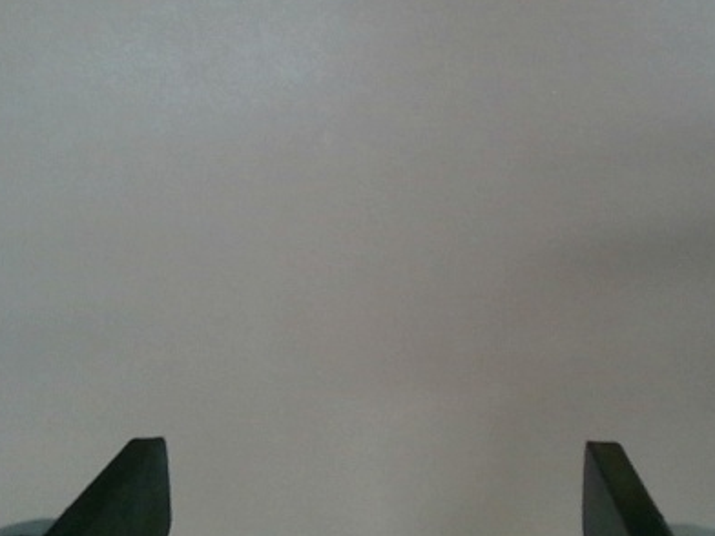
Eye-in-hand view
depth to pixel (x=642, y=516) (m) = 0.12
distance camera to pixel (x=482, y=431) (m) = 0.66
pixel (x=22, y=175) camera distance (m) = 0.66
